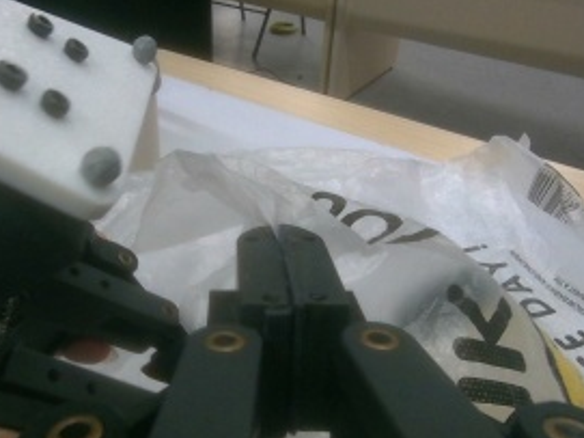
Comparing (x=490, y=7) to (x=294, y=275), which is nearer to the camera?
(x=294, y=275)

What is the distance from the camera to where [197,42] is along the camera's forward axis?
1657 millimetres

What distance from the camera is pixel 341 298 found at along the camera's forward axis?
100 mm

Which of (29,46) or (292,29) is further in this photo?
(292,29)

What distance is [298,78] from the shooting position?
2202 mm

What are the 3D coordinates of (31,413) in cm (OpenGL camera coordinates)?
(-4.5, -3.4, -7.5)

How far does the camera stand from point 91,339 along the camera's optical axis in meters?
0.125

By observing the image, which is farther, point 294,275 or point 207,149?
point 207,149

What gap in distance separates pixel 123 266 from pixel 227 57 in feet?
7.863

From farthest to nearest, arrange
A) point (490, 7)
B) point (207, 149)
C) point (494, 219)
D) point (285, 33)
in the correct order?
point (285, 33) → point (490, 7) → point (207, 149) → point (494, 219)

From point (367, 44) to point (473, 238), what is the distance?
1831 millimetres

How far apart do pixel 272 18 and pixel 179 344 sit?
2.917m

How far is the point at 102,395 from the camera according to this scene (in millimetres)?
91

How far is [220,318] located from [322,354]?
2.3 cm

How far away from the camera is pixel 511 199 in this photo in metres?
0.310

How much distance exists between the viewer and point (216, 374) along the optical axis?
0.075m

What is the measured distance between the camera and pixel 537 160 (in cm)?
29.7

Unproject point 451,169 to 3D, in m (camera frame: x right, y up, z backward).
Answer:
(0.108, 0.034, -0.340)

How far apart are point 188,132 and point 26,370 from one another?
0.373 metres

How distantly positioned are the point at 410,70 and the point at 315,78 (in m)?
0.442

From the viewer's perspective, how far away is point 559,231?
0.913 ft

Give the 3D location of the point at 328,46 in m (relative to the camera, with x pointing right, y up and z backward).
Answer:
(0.131, 0.644, -1.801)

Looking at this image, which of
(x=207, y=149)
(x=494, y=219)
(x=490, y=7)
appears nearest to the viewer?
(x=494, y=219)
